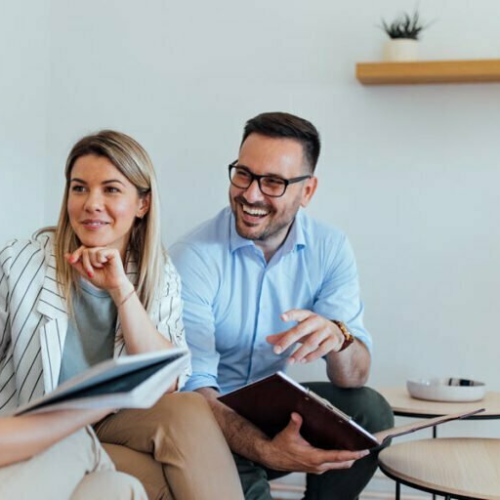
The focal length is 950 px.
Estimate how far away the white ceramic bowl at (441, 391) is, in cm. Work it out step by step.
Opposite edges: (406, 390), (487, 390)
Physical span ≈ 23.2 cm
Span in pixels = 487 - 406 = 81 px
Depth = focal length × physical span / span in pixels = 950 × 23.2 / 81 = 272.1 cm
